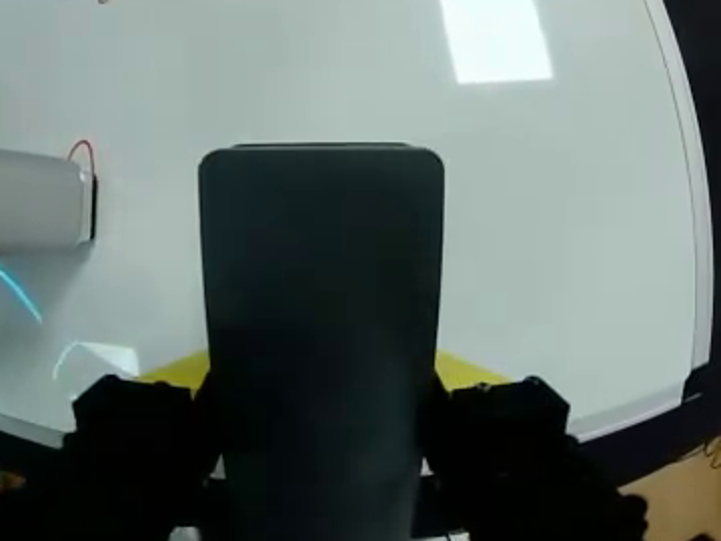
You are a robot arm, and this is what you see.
**Question:** Taking depth into account, what's the distance between the point at (149, 159) and the point at (603, 91)?
A) 0.43 m B) 1.36 m C) 0.77 m D) 0.25 m
**Answer:** D

**Question:** In three-dimensional space, how far apart are the point at (605, 367) and the dark eraser located at (319, 337)?
A) 0.05 m B) 0.10 m C) 0.19 m D) 0.03 m
**Answer:** C

**Question:** Work out how far the point at (581, 255) is from the camera's viewpoint.
A) 0.19 m B) 0.09 m C) 0.40 m
**Answer:** A

**Question:** distance camera the point at (185, 239)
A) 0.10 m B) 0.20 m
**Answer:** B

**Question:** The point at (581, 255) from the point at (499, 317), distance, in metres? Round it.
**Answer:** 0.05 m.

**Question:** If I'm looking through this camera, how far away is the dark eraser located at (319, 337)?
A) 0.30 m B) 0.08 m C) 0.16 m D) 0.04 m
**Answer:** B

**Question:** How much farther off is the point at (603, 91) than the point at (303, 215)?
A) 0.11 m B) 0.32 m C) 0.18 m
**Answer:** A

**Question:** is the point at (149, 159) closer than 0.5 m to the camera
A) Yes B) No
**Answer:** A

